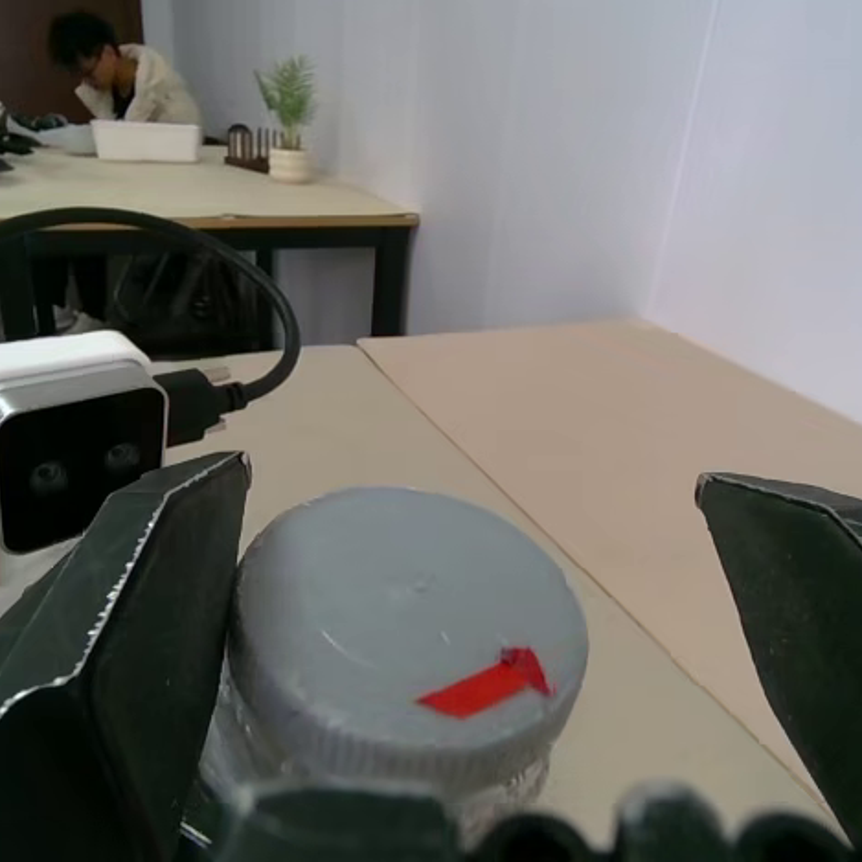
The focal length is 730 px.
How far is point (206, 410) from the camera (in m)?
0.21
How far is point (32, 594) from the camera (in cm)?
6.4
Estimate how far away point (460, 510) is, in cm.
10.7
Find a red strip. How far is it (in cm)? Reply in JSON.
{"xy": [519, 673], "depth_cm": 8.4}
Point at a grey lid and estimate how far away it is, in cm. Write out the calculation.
Location: (385, 594)
Opposite edges: (238, 615), (584, 662)
Size in the image = √((584 - 238)² + (662 - 615)²) = 349 px
Real size ≈ 4.2 cm
Depth = focal length × real size / size in the image = 730 × 4.2 / 349 = 8.8 cm
